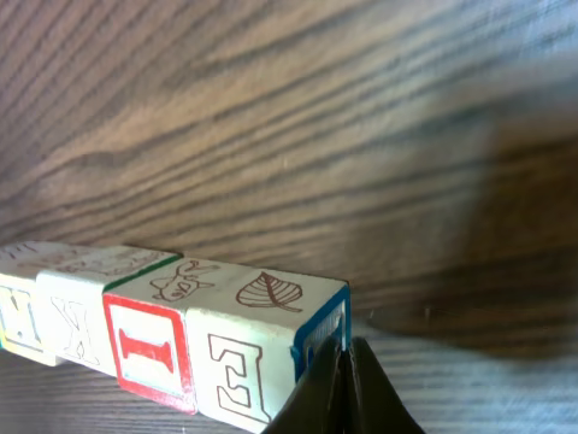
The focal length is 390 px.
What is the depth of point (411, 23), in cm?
8.5
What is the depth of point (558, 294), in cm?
8.5
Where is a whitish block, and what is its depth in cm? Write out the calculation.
Position in the image: (72, 283)
Edge pixels: (60, 355), (118, 246)
Span in the image = √((118 − 60)² + (355 − 246)²) = 123 px
Real span ≈ 3.8 cm
Depth = focal length × real span / span in the image = 390 × 3.8 / 123 = 12.0 cm
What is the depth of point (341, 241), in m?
0.105
